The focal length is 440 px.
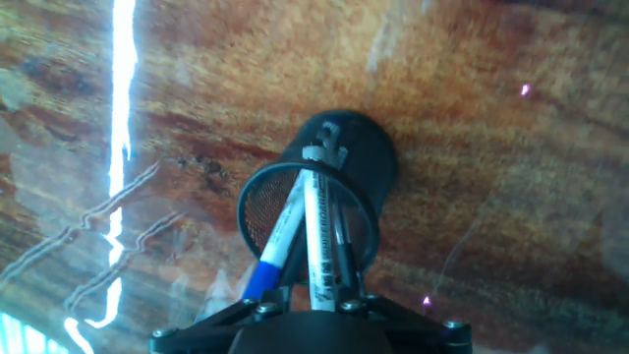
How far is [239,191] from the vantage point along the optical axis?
1.299 feet

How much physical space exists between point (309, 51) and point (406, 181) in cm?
12.1

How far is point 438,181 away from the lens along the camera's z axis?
0.332m

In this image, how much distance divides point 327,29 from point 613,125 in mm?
193

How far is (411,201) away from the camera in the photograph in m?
0.346

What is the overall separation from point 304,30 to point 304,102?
0.172 ft

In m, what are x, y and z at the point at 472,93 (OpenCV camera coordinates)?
(0.103, -0.053, 0.296)

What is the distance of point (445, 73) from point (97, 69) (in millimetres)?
288

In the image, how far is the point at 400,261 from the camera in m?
0.375

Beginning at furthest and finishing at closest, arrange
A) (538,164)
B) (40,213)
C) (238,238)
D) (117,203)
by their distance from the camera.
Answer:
1. (40,213)
2. (117,203)
3. (238,238)
4. (538,164)

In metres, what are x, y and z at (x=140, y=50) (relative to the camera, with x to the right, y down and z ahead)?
(-0.144, -0.099, 0.361)

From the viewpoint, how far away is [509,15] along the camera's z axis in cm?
26.9

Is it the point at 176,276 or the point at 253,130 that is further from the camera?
the point at 176,276

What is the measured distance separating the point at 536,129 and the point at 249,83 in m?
0.207

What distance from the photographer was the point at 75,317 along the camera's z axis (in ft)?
1.873

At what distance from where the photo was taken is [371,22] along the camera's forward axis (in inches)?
11.62

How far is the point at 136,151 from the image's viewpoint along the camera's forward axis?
1.353ft

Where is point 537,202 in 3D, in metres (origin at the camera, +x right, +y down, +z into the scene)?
(0.155, 0.021, 0.316)

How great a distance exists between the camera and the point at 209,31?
1.096 feet

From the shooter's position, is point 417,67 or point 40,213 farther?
point 40,213

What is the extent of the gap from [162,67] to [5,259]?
0.389 meters

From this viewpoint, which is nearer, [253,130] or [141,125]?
[253,130]

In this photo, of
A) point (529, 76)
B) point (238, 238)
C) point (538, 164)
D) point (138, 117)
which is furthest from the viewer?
point (238, 238)
